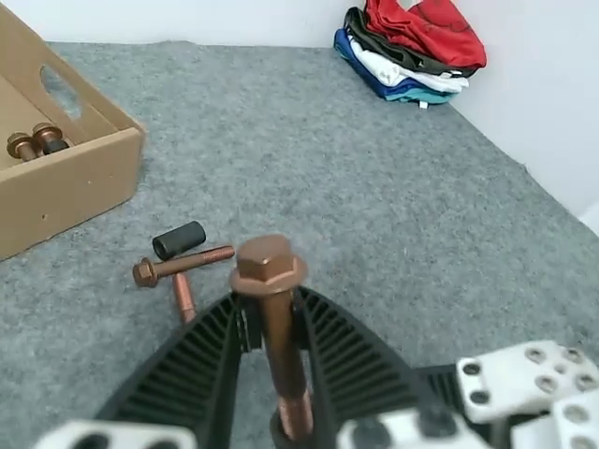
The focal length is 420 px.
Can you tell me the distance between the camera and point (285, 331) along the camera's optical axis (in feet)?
0.383

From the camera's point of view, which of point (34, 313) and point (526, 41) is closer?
point (34, 313)

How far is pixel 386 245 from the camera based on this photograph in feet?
1.322

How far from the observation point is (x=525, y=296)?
1.422ft

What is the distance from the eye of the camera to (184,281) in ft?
0.951

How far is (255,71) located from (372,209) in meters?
0.239

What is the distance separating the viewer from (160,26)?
18.92 inches

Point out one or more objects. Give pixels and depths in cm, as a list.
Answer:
- copper bolt (273,327): 11.6 cm

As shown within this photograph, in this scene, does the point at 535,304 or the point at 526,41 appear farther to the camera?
the point at 526,41

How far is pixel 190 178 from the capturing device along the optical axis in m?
0.365

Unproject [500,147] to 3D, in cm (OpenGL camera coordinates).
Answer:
(31.0, 11.9, -65.1)

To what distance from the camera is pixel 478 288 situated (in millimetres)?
413

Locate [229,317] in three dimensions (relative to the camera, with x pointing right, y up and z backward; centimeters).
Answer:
(-1.8, -2.4, -10.9)

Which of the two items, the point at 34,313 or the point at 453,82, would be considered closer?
the point at 34,313

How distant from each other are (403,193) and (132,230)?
292 millimetres

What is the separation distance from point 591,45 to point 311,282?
1.605 ft

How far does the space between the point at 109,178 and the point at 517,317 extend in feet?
1.241

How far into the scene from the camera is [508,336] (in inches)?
15.14
